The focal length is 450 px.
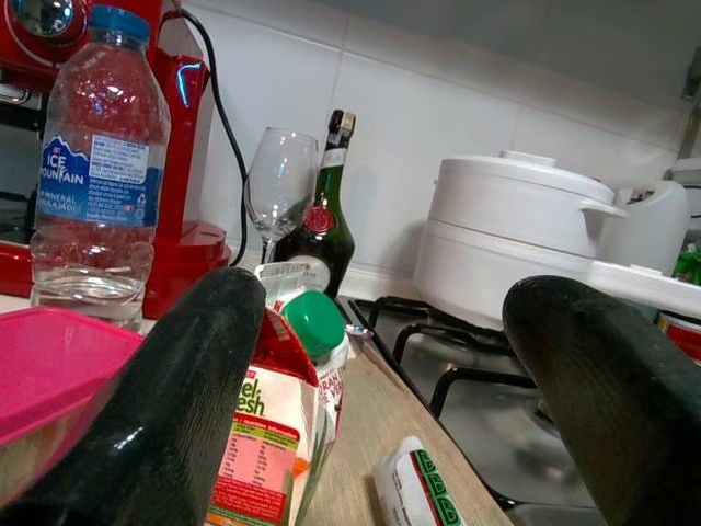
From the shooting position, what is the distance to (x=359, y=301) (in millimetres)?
547

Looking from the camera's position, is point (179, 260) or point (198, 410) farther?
point (179, 260)

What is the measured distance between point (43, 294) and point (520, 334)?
24.4 centimetres

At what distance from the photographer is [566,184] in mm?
408

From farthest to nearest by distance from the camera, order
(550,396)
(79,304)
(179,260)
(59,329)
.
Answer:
(179,260), (79,304), (59,329), (550,396)

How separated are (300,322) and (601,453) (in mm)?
119

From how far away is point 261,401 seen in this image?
163 mm

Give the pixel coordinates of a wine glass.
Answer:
(279, 181)

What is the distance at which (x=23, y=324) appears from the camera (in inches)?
7.08

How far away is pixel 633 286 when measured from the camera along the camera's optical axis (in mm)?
433

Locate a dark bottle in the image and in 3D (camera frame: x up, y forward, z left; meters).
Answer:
(320,209), at (0.059, 0.520, 0.033)

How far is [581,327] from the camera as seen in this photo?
0.247 ft

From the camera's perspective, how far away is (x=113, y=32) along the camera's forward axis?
23.3cm

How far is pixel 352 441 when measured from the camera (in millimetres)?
256

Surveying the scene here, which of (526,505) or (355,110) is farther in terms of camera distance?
(355,110)

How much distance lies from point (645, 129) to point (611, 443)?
80.5 centimetres

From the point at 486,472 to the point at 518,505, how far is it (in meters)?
0.033

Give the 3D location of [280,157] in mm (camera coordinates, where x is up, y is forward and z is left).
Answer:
(108, 462, 71)

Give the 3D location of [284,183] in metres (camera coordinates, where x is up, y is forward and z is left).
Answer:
(0.082, 0.472, 0.069)
